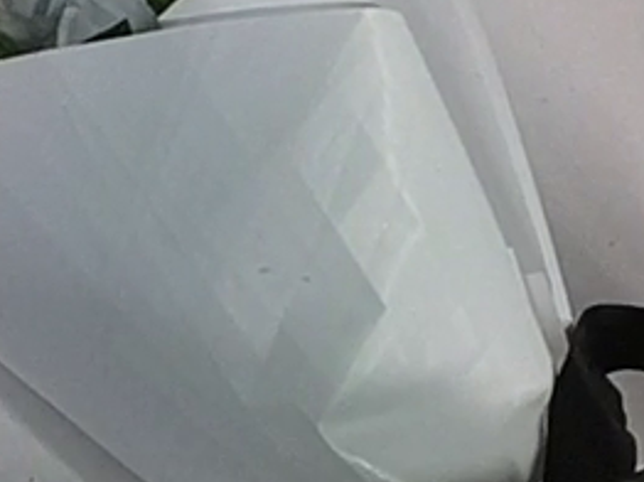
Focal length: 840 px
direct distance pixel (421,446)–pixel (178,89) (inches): 3.3
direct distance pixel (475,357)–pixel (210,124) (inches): 2.7
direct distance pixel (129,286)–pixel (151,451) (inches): 1.9
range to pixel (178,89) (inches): 6.1
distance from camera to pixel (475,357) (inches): 6.5
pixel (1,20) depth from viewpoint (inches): 8.3
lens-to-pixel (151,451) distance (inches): 7.1
